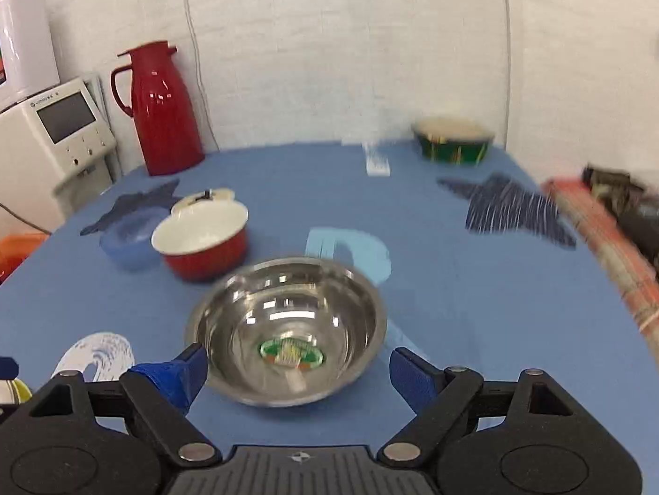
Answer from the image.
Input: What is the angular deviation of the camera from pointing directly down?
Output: 56°
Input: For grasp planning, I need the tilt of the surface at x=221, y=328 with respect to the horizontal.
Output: 50°
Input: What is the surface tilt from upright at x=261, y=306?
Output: 55°
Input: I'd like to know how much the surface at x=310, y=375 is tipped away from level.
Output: 3°
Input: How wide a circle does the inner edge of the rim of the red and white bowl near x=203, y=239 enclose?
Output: 3.9 inches
